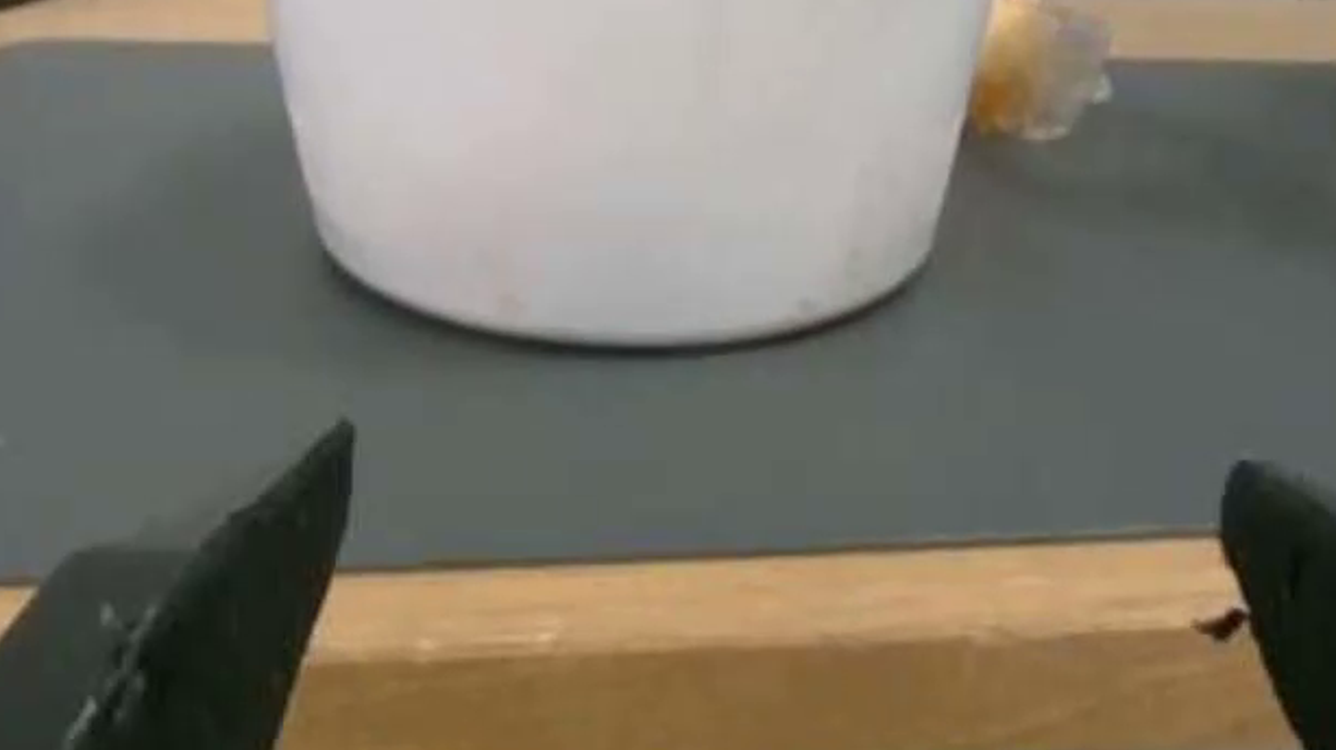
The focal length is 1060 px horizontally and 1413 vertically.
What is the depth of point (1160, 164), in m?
0.421
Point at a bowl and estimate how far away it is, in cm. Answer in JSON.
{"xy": [628, 55], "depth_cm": 24.0}
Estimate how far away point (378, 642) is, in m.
0.190
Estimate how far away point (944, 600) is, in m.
0.205
